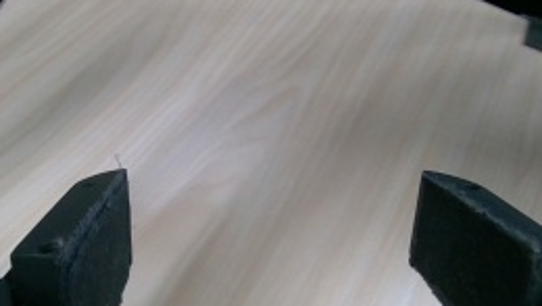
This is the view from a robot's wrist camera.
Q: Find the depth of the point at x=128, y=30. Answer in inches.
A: 14.2 inches.
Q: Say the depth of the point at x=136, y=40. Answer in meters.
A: 0.355 meters.
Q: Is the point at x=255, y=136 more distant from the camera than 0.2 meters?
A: Yes.
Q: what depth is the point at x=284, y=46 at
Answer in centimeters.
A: 38.0 centimeters.
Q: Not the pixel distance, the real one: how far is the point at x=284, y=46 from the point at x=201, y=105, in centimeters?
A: 9.6 centimeters.
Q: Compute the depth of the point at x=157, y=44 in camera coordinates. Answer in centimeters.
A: 35.7 centimeters.
